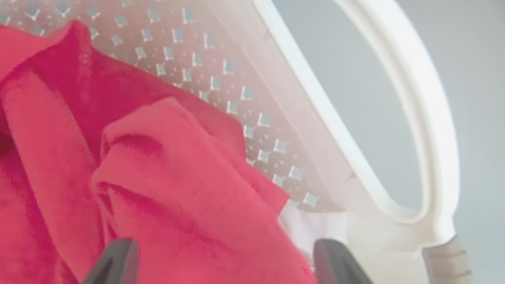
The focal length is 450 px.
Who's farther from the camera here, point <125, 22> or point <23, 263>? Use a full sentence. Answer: Checking point <125, 22> against point <23, 263>, the farther from the camera turns out to be point <125, 22>.
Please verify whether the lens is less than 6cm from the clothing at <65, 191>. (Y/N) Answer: N
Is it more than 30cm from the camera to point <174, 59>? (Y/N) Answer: N
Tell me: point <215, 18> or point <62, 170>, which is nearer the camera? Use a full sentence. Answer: From the camera's viewpoint, the closer of point <215, 18> and point <62, 170> is point <62, 170>.
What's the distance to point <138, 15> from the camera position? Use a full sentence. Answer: Looking through the camera, point <138, 15> is about 17.1cm away.
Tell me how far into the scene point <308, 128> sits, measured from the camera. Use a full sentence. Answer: The photo places point <308, 128> at a depth of 15.3cm.
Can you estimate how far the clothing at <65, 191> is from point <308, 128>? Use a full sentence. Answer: The actual distance between point <308, 128> and the clothing at <65, 191> is close to 8.0cm.
